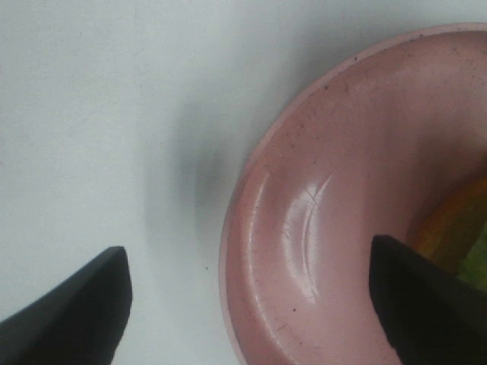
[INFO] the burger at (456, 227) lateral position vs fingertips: right by 9.3 cm
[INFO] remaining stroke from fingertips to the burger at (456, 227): 5.7 cm
